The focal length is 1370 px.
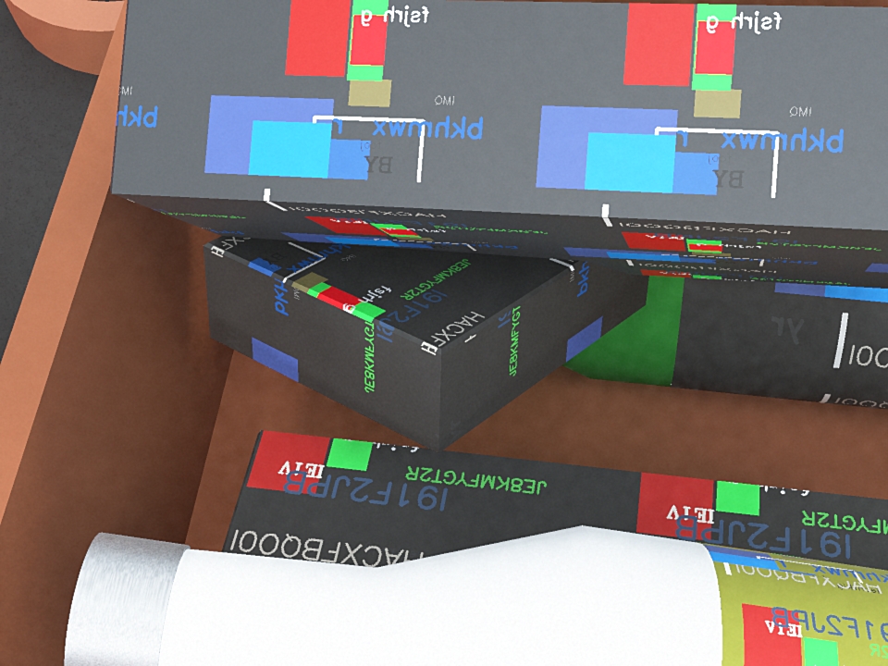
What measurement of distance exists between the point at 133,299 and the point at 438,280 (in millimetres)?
82

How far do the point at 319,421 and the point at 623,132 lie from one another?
0.192 metres

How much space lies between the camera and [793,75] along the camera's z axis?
0.241 metres

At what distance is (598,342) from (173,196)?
148mm

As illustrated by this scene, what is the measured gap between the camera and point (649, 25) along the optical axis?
247mm

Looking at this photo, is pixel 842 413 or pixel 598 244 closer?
pixel 598 244

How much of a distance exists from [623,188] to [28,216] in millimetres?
277

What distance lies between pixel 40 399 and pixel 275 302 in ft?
0.183

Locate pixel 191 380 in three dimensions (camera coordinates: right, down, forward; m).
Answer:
(-0.072, 0.014, 0.390)

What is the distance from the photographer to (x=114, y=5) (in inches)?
18.60

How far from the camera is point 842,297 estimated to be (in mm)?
357

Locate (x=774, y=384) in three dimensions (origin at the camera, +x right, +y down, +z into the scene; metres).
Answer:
(0.090, 0.014, 0.374)

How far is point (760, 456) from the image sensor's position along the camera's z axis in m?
0.397

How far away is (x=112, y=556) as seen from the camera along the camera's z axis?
255 millimetres

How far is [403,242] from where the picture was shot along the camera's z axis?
30.9 centimetres

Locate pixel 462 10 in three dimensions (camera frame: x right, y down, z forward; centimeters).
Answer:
(0.3, -6.0, 25.4)

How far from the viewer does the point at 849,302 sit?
35.7 cm

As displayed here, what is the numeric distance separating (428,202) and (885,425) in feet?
0.668

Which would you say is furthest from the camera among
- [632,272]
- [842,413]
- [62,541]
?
[842,413]

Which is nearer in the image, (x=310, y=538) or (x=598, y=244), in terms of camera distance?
(x=598, y=244)

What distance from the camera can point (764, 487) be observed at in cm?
33.2

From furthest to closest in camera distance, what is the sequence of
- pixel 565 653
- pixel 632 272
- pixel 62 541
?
pixel 632 272 > pixel 62 541 > pixel 565 653

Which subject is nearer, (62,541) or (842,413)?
(62,541)
